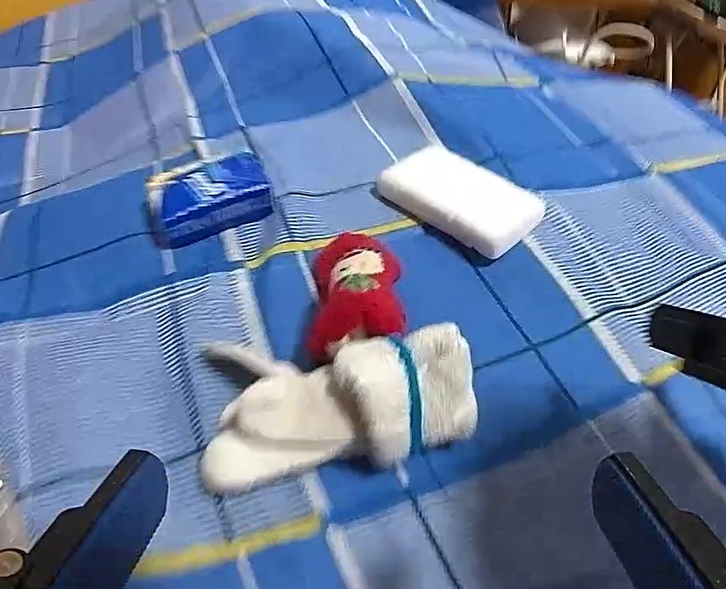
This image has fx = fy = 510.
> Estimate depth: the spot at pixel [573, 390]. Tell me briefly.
Close to 24.1 cm.
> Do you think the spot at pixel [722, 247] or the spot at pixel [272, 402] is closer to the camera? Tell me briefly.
Looks like the spot at pixel [272, 402].
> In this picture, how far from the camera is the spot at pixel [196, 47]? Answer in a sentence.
Its depth is about 45.3 cm.
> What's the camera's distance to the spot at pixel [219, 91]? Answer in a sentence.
That's 43.5 cm.
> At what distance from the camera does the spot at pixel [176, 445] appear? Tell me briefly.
Estimated at 21.4 cm.
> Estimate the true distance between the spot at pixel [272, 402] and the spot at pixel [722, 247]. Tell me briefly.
About 34.8 cm apart.
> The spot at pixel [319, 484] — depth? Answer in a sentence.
I'd say 20.6 cm.
